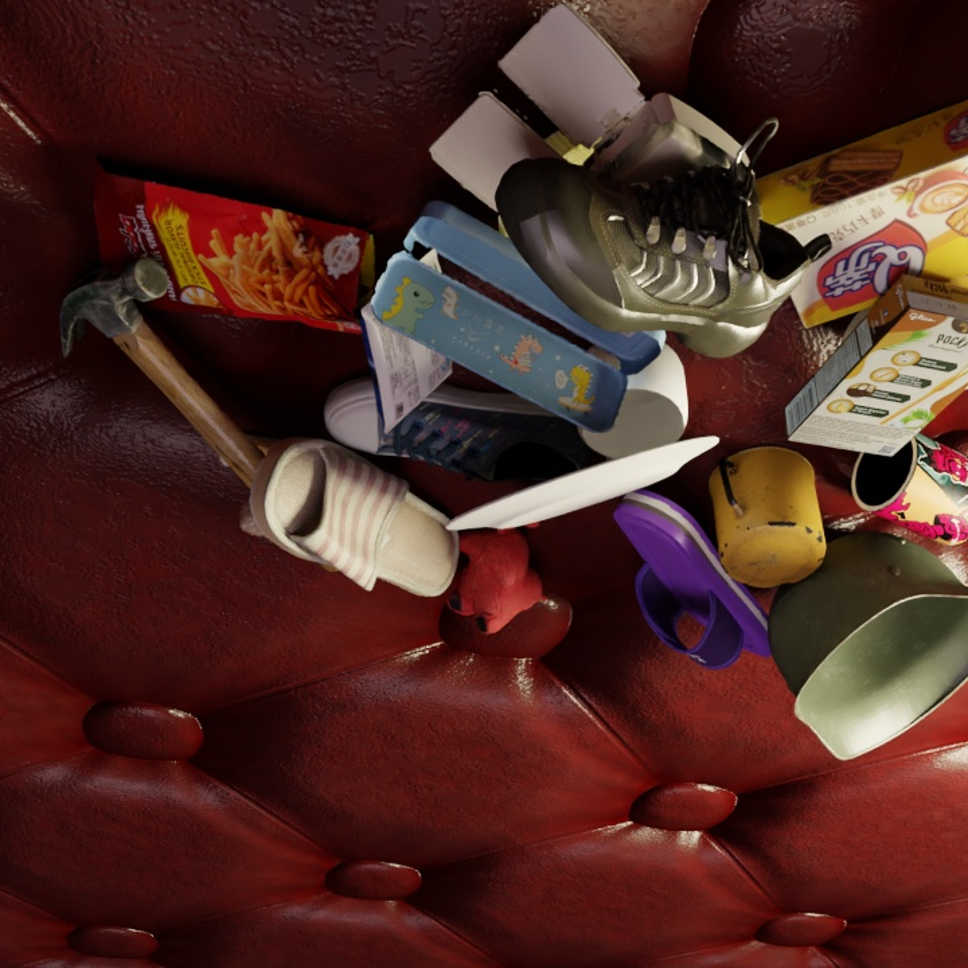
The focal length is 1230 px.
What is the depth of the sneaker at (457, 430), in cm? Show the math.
Edges: (323, 412), (593, 452)
True size parallel to the image plane ≈ 23.5 cm
Size in the image = √((593 - 323)² + (452 - 412)²) = 273 px
Depth = focal length × true size / size in the image = 1230 × 23.5 / 273 = 105.9 cm
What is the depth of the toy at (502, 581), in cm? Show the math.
Edges: (495, 529), (495, 633)
True size parallel to the image plane ≈ 10.2 cm
Size in the image = 633 - 529 = 104 px
Depth = focal length × true size / size in the image = 1230 × 10.2 / 104 = 120.6 cm
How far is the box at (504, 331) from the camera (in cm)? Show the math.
Edges: (391, 257), (626, 390)
True size parallel to the image plane ≈ 20.0 cm
Size in the image = √((626 - 391)² + (390 - 257)²) = 270 px
Depth = focal length × true size / size in the image = 1230 × 20.0 / 270 = 91.1 cm
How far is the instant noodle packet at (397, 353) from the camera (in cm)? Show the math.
Edges: (433, 250), (380, 438)
True size parallel to the image plane ≈ 15.5 cm
Size in the image = √((433 - 380)² + (438 - 250)²) = 195 px
Depth = focal length × true size / size in the image = 1230 × 15.5 / 195 = 97.8 cm
